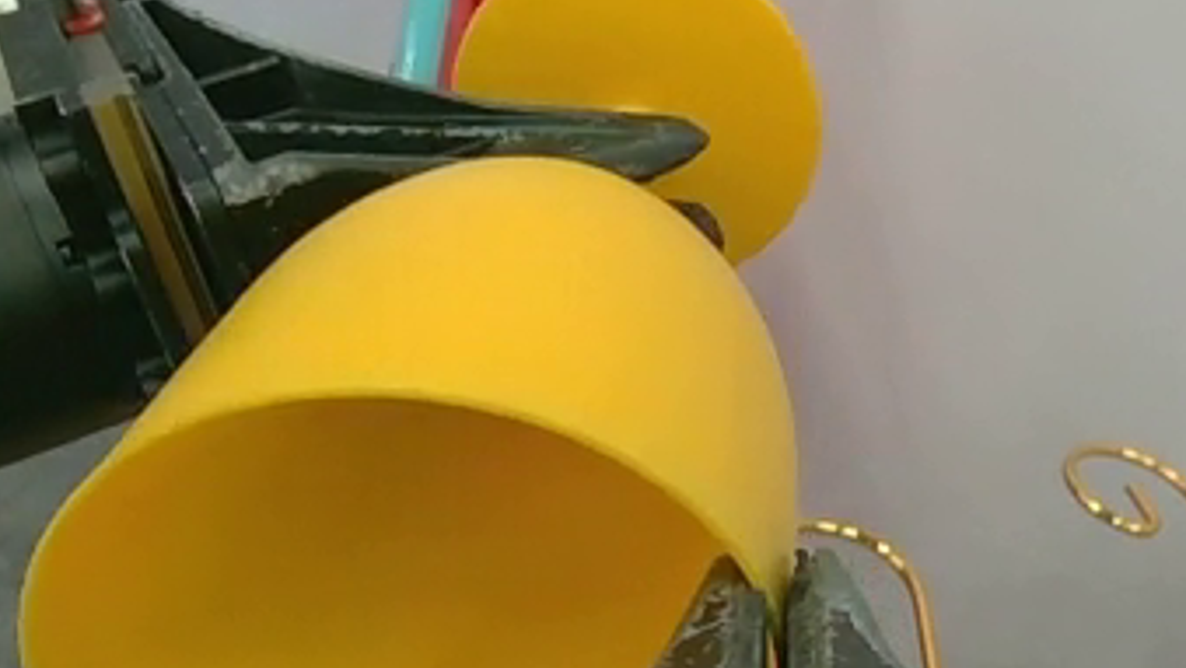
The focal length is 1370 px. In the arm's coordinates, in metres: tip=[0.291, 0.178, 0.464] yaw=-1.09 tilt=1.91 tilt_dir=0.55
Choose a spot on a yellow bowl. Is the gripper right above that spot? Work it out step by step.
Yellow bowl: at (418, 515)
Where the gripper would land: (776, 585)
Gap right in the image ≈ -0.047 m
Gap up in the image ≈ 0.044 m
Image right, in the arm's axes = (cos(yaw), sin(yaw)) = (cos(-1.09), sin(-1.09)) = (0.462, -0.887)
Image up, in the arm's axes = (-sin(yaw), cos(yaw)) = (0.887, 0.462)
Move = gap right · image right + gap up · image up = -0.047 · (0.462, -0.887) + 0.044 · (0.887, 0.462) = (0.017, 0.062) m
Target = tip + move = (0.291, 0.178) + (0.017, 0.062) = (0.308, 0.240) m
Distance to move = √(0.017² + 0.062²) = 0.064 m
Lined up (within 0.02 m)? 0.064 ≥ 0.02, so no
